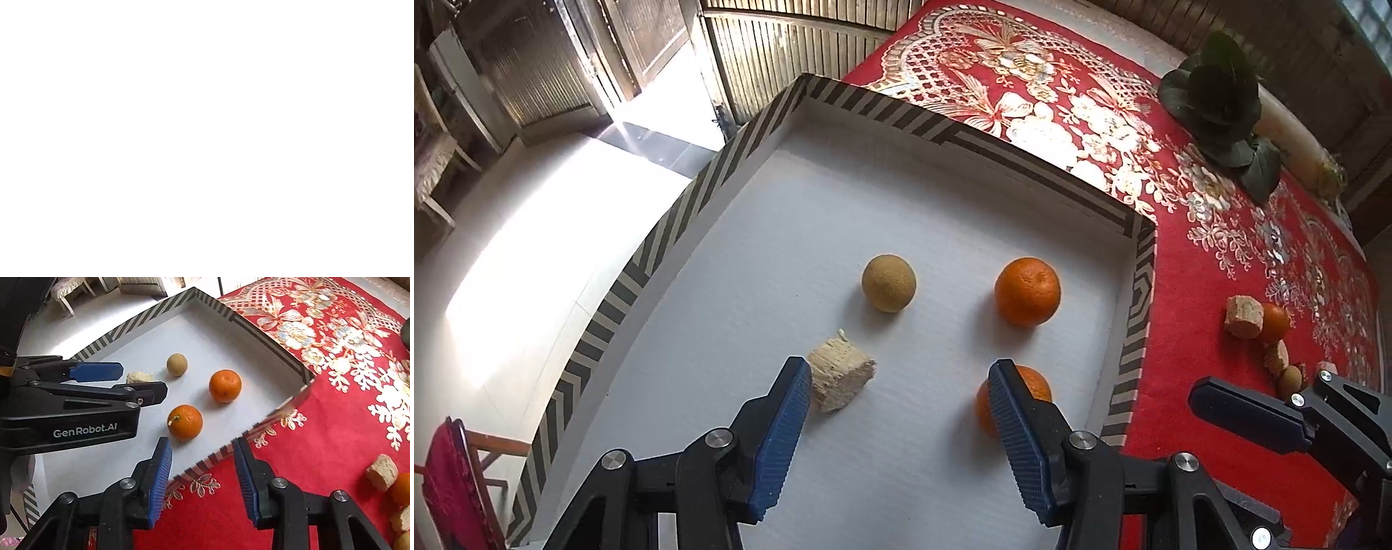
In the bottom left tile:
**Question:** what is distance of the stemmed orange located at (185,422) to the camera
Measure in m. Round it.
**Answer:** 0.18 metres.

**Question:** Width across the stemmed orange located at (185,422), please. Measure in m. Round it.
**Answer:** 0.03 metres.

